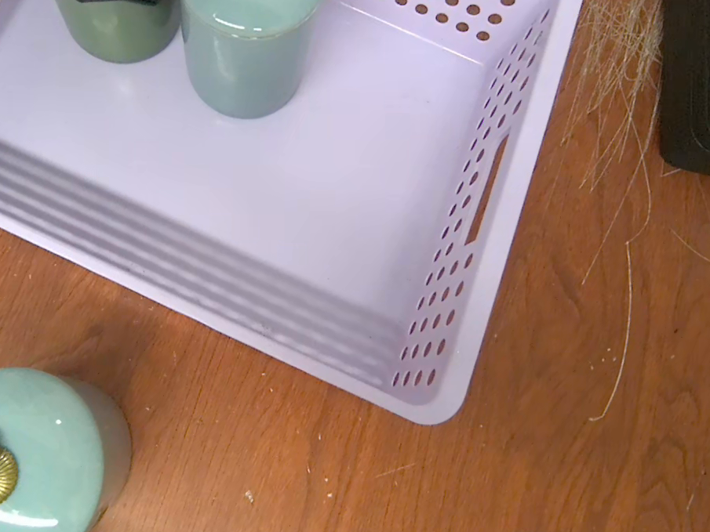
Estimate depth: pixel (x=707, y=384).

Roughly 0.380 m

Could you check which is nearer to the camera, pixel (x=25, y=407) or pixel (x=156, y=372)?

Pixel (x=25, y=407)

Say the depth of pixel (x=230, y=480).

Roughly 0.291 m

